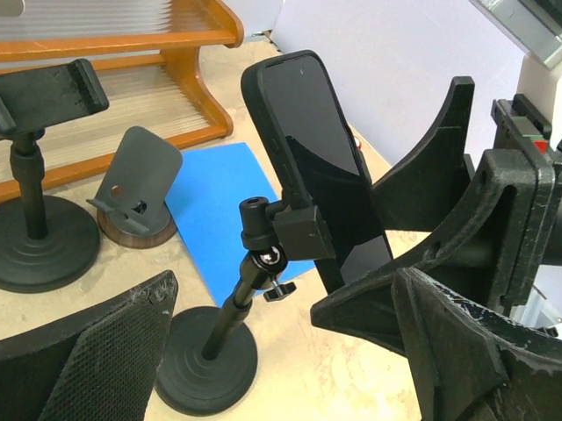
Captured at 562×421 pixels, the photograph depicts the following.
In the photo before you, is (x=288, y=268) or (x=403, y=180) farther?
(x=288, y=268)

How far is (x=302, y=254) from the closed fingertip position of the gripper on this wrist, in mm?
34

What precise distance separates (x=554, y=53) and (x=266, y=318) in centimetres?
40.3

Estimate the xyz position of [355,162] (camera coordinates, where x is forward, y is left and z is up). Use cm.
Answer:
(22.1, -4.4, 2.8)

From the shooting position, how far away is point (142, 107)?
58.3 centimetres

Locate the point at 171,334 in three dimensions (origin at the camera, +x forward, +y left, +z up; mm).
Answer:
(401, 113, -130)

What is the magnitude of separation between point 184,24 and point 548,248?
0.50 metres

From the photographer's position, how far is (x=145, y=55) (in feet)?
2.07

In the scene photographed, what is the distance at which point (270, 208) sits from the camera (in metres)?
0.23

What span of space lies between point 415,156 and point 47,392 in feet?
0.68

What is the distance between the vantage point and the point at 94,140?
519 millimetres

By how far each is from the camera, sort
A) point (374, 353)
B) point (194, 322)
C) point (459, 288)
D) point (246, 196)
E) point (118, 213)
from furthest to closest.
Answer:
point (246, 196) > point (374, 353) > point (118, 213) > point (194, 322) > point (459, 288)

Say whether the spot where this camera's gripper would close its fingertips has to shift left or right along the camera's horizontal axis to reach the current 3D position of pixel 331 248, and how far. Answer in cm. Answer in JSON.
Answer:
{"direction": "right", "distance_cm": 2.0}

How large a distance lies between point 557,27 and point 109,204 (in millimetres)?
413

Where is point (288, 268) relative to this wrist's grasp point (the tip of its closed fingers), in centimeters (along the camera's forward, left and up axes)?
(36.7, -0.6, -5.3)

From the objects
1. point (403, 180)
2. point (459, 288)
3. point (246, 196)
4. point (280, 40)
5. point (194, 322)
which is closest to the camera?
point (459, 288)

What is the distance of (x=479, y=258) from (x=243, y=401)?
34.4 centimetres

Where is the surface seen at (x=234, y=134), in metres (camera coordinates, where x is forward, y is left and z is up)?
(0.628, 0.075, 0.124)

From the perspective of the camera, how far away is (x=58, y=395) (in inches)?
3.22

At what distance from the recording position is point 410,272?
13.2 centimetres

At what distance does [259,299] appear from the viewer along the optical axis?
47.6 centimetres

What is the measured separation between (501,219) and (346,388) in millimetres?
393

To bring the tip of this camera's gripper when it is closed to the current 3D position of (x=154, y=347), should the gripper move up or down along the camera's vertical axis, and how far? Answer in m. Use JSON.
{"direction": "down", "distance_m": 0.020}

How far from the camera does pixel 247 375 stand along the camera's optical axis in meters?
0.41

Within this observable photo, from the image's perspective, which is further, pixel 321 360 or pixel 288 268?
pixel 288 268

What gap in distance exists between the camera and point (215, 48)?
75.2 centimetres
